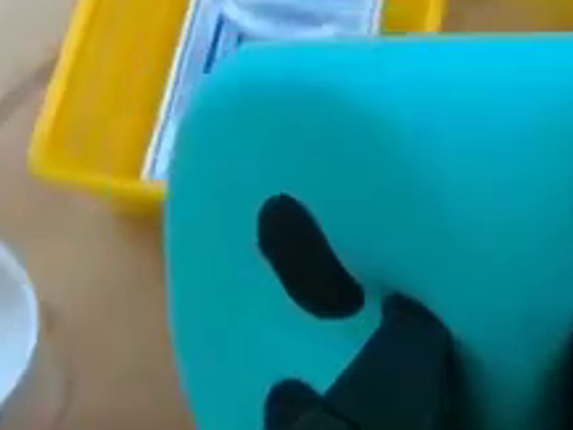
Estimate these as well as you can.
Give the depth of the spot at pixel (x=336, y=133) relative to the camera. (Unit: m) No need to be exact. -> It's 0.10 meters away.
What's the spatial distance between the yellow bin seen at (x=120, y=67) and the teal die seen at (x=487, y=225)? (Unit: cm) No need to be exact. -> Approximately 23 centimeters.
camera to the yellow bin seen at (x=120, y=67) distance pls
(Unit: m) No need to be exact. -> 0.29 meters, roughly.
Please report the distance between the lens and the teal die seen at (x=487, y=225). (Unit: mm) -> 84 millimeters or so.
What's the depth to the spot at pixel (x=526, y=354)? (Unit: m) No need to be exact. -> Looks like 0.08 meters.
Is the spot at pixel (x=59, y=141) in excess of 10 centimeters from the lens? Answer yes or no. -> yes
